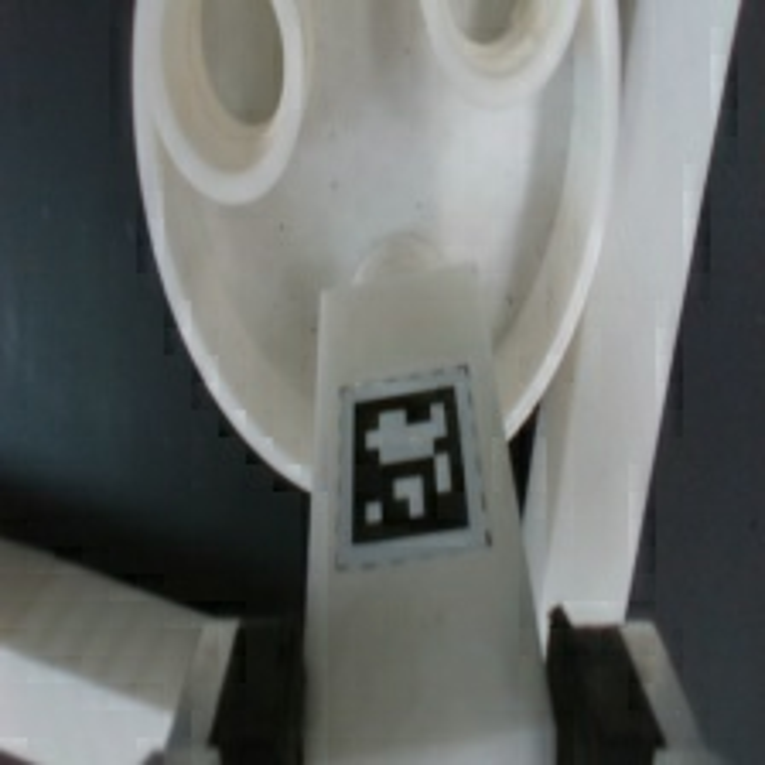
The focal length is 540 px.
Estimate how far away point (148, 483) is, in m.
0.18
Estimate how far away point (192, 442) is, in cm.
17.3
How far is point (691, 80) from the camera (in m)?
0.12
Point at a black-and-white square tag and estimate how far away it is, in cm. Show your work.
Pixel: (411, 459)
Edge pixels: (343, 474), (475, 459)
Size in the image = √((475 - 343)² + (474 - 459)²) = 133 px
Actual size ≈ 2.1 cm
Distance from the camera = focal length × actual size / size in the image = 540 × 2.1 / 133 = 8.5 cm
